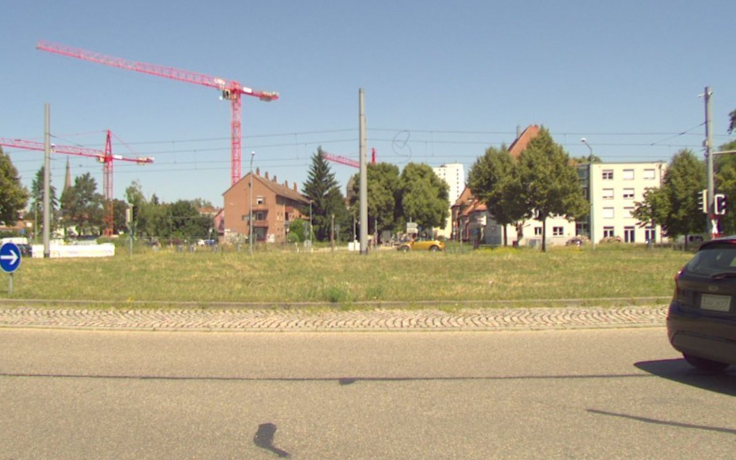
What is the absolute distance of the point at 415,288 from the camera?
14311mm

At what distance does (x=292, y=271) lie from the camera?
1878cm

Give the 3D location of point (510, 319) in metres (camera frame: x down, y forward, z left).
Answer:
(1.29, 10.58, -2.08)

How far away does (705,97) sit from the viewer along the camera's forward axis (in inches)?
1485

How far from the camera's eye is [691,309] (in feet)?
20.5

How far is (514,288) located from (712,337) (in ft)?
26.9

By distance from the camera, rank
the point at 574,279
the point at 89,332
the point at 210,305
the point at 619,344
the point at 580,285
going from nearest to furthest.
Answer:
the point at 619,344 → the point at 89,332 → the point at 210,305 → the point at 580,285 → the point at 574,279

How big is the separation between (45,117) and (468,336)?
3484 centimetres

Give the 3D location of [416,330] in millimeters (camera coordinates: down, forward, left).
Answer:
(1348, 9726, -641)

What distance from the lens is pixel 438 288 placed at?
565 inches

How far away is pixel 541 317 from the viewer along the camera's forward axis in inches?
428

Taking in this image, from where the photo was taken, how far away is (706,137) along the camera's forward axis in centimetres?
3771

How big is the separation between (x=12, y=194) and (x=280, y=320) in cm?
6754

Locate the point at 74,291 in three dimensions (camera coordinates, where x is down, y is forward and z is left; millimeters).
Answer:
(1170, 12965, 5681)

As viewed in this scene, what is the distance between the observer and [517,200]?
230 feet

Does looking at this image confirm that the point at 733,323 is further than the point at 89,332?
No

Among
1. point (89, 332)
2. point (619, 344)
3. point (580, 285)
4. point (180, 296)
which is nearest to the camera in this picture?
point (619, 344)

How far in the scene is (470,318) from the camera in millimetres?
10703

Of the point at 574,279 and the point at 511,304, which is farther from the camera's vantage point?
the point at 574,279

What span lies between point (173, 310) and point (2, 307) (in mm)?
3360

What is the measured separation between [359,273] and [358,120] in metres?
19.0

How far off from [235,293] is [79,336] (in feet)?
11.9

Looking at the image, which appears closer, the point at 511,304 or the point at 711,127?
the point at 511,304
